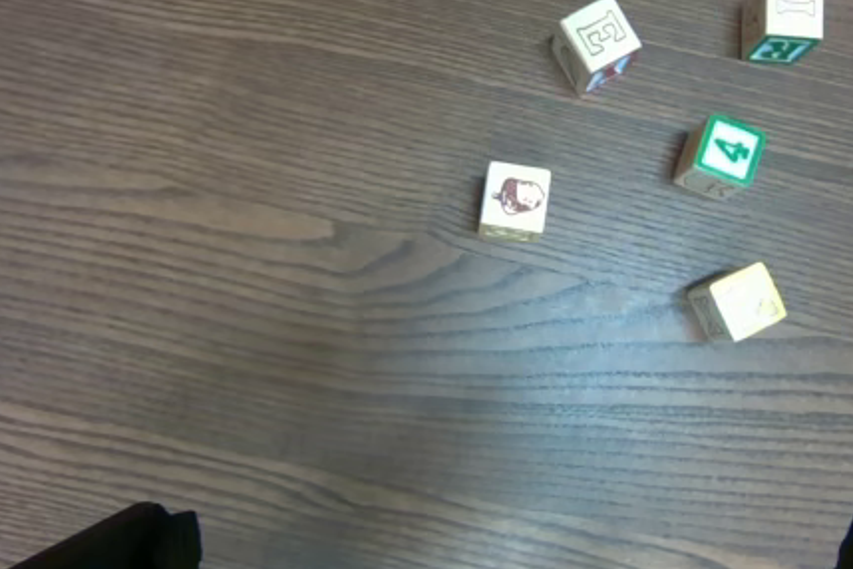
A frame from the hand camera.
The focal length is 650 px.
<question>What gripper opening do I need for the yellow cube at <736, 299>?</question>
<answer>Roughly 4.1 centimetres</answer>
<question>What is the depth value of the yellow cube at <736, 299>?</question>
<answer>Roughly 31.1 centimetres</answer>
